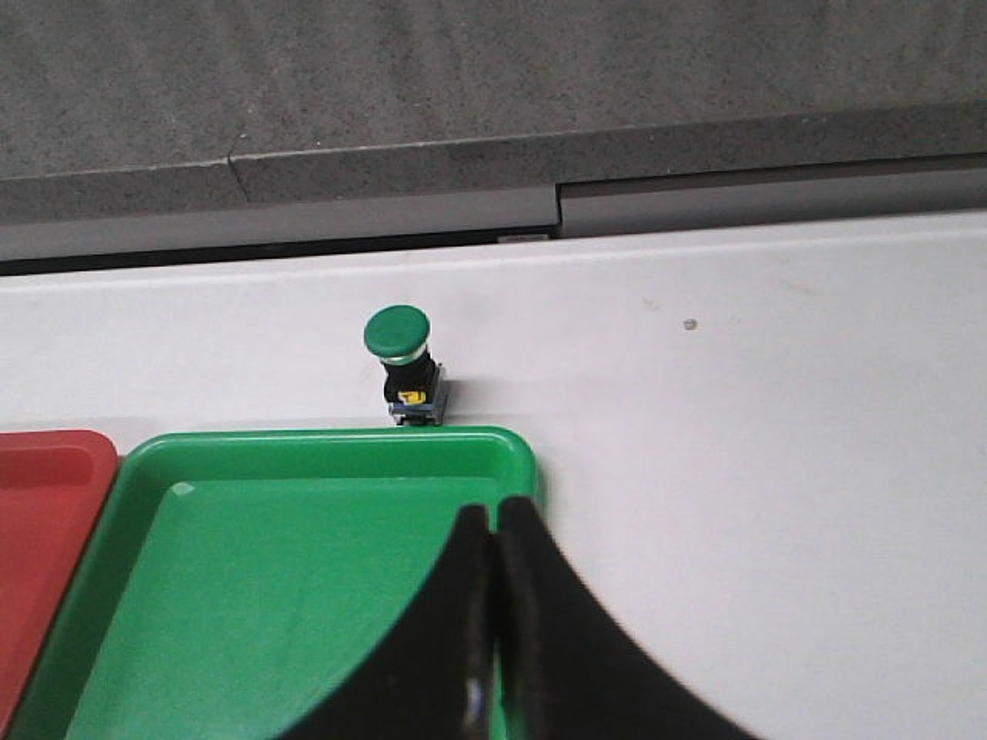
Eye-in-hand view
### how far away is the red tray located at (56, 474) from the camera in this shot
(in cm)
47.6 cm

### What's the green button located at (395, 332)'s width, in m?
0.036 m

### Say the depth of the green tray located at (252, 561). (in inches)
16.9 in

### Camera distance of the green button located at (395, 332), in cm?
42.7 cm

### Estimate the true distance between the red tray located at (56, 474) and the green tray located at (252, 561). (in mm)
150 mm

